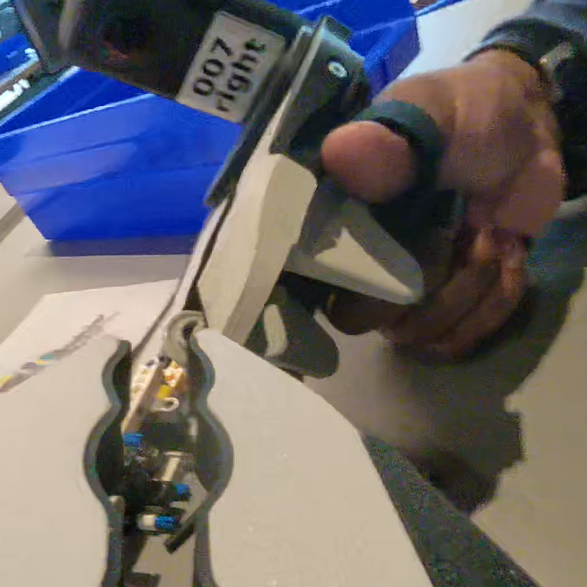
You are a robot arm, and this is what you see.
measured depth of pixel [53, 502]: 75 mm
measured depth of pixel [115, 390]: 111 mm
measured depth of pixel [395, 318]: 234 mm
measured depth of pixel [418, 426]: 241 mm
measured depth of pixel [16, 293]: 469 mm
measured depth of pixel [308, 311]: 223 mm
